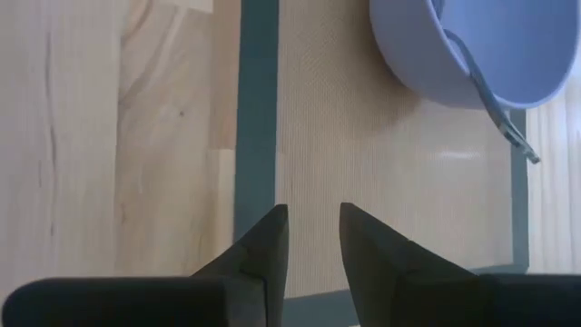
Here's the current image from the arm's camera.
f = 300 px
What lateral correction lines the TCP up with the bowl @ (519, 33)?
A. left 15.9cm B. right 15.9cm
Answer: B.
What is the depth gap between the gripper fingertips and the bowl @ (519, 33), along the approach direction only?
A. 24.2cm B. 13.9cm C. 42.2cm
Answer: B.
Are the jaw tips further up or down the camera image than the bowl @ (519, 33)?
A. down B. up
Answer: A.
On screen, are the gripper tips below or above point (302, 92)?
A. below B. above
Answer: A.
